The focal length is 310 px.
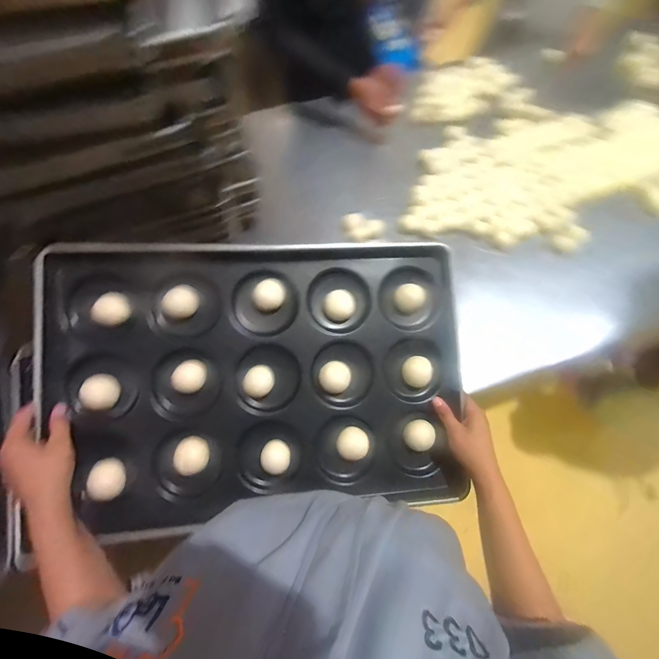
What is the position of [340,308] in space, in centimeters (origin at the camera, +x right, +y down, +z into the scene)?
(1.7, -3.3, 48.1)

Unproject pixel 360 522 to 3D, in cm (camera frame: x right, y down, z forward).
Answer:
(2.6, 16.7, 26.5)

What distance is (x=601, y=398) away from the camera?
4.213ft

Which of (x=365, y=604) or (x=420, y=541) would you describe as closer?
(x=365, y=604)

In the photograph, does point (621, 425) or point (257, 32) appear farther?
point (621, 425)

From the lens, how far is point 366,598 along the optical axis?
0.664ft

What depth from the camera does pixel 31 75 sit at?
34.9cm

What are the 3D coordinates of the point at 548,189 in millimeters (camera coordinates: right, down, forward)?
(559, -359, 783)

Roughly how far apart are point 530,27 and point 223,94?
4.183 ft

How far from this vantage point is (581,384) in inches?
52.94

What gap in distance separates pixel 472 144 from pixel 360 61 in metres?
0.427

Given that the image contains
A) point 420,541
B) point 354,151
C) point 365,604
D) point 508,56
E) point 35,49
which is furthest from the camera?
point 508,56

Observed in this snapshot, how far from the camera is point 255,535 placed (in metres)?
0.263

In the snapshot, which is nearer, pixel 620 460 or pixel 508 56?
pixel 508 56

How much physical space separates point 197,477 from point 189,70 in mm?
565

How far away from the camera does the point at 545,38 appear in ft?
3.656

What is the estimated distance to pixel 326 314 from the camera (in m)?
0.477

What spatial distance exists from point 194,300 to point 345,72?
2.985ft

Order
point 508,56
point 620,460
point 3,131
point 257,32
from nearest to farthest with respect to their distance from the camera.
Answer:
point 3,131, point 257,32, point 508,56, point 620,460

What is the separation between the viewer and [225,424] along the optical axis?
0.452 meters

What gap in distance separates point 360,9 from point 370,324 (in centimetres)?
94.0

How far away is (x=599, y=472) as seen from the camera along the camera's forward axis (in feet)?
4.375

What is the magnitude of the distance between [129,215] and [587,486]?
194.9 cm
